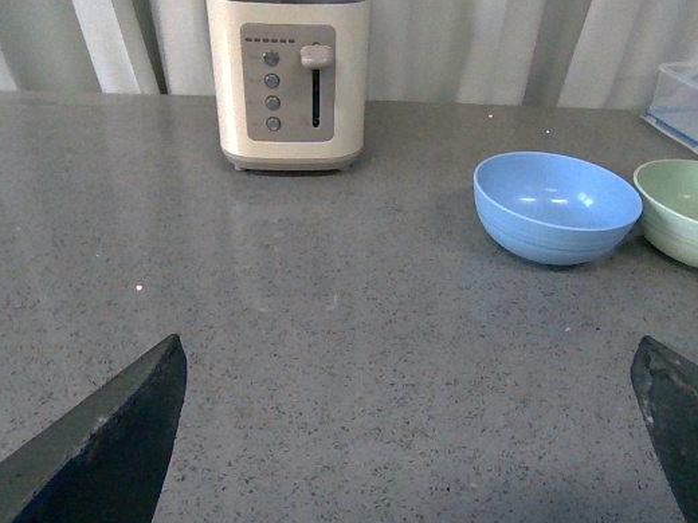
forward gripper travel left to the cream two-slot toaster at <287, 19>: 42.0 centimeters
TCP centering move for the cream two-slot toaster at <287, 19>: 6.5 centimeters to the left / 0.6 centimeters up
